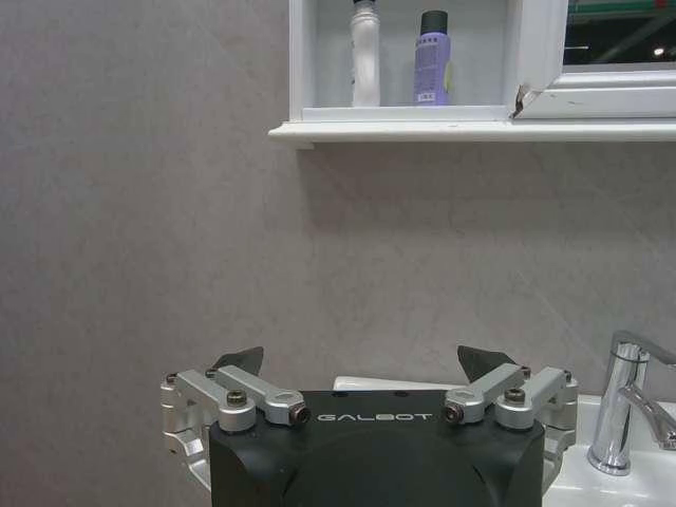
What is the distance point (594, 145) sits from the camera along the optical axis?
570 millimetres

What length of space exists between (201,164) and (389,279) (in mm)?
355

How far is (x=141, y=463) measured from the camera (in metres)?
0.782

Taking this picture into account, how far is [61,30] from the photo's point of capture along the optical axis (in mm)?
672

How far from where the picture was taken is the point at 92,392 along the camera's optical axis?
0.774 m

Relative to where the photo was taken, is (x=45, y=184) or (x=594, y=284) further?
(x=45, y=184)

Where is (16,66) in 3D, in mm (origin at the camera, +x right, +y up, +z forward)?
(-552, 331, 695)

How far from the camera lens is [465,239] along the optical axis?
61.8 centimetres

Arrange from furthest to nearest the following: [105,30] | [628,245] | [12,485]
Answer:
[12,485] > [105,30] > [628,245]

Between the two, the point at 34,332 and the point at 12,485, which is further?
the point at 12,485

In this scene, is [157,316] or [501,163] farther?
[157,316]

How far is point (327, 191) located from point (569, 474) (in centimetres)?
51.9

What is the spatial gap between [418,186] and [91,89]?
563 mm

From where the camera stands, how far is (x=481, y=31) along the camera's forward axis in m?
0.573

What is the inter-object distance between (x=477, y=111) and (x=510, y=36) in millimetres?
121

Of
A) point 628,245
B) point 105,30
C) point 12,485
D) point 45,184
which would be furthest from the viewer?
point 12,485

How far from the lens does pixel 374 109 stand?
1.689ft

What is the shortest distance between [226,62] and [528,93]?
442 mm

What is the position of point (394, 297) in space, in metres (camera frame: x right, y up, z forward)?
(0.084, -0.058, 0.649)

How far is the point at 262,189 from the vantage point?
0.657m

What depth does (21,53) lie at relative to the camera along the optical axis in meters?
0.690

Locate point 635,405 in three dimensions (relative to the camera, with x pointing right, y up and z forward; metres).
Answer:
(0.357, -0.175, 0.498)

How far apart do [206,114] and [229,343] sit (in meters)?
0.380
